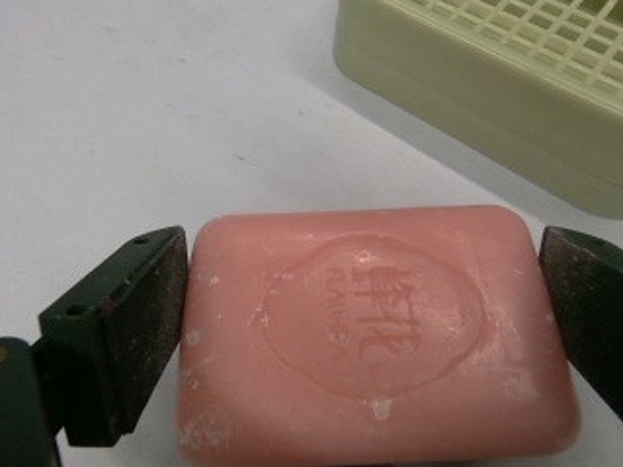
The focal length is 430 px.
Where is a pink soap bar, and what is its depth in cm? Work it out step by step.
Pixel: (373, 354)
Edge pixels: (182, 344), (557, 330)
Size in the image = √((557 - 182)² + (344 - 330)²) = 375 px
Physical size ≈ 6.6 cm
Depth = focal length · physical size / size in the image = 430 · 6.6 / 375 = 7.6 cm
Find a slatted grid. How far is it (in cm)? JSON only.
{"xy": [598, 49], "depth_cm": 14.1}
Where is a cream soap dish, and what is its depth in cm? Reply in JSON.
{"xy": [582, 88], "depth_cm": 10.7}
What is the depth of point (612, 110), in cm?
10.4
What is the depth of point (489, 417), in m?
0.08
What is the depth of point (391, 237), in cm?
9.1
